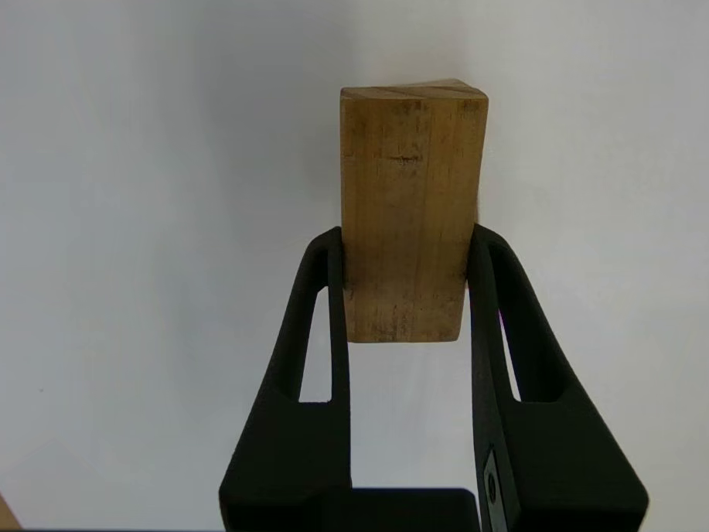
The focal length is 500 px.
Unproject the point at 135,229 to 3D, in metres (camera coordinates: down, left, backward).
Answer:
(-0.016, 0.093, -0.211)

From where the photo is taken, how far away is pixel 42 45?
182 mm

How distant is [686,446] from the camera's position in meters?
0.278

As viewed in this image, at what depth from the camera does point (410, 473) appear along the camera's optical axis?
10.69 inches

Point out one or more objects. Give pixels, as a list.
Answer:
- rectangular building blocks [410, 209]

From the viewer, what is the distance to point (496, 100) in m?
0.199

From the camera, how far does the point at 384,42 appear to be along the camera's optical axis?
18.9 centimetres

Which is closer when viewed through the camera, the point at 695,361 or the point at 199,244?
the point at 199,244

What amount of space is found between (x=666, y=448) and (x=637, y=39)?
0.716 ft

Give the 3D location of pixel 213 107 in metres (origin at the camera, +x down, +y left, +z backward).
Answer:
(-0.062, 0.055, -0.194)

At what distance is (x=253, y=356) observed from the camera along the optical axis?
0.237 meters

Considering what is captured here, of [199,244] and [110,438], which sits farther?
[110,438]

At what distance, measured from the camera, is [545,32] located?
7.52 inches

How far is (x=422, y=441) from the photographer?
263 millimetres

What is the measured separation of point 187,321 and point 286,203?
73mm

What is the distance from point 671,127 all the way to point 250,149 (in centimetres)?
17.5

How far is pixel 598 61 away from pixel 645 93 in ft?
0.082

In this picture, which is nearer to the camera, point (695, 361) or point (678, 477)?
point (695, 361)
